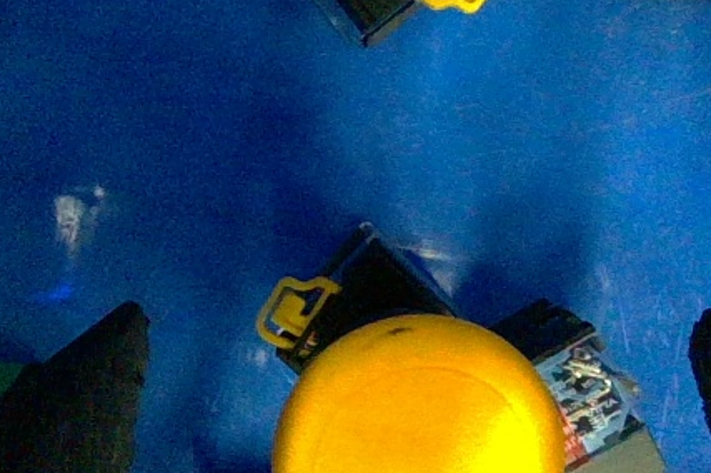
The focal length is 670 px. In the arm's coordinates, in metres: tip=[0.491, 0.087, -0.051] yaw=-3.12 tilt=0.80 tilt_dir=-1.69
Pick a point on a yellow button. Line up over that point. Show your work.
Yellow button: pixel (417, 447)
Going straight down, the gripper lands at: (410, 319)
Offset right in the image ≈ -0.002 m
Offset up in the image ≈ -0.017 m
Image right, in the arm's axes = (cos(yaw), sin(yaw)) = (cos(-3.12), sin(-3.12)) = (-1.000, -0.022)
Image up, in the arm's axes = (-sin(yaw), cos(yaw)) = (0.022, -1.000)
Move = offset right * image right + offset up * image up = -0.002 * (-1.000, -0.022) + (-0.017) * (0.022, -1.000) = (0.002, 0.017) m
New position = tip + move = (0.491, 0.087) + (0.002, 0.017) = (0.493, 0.104) m
Distance to move = sqrt(0.002^2 + 0.017^2) = 0.017 m
Lined up before moving (within 0.02 m)? 0.017 < 0.02, so yes
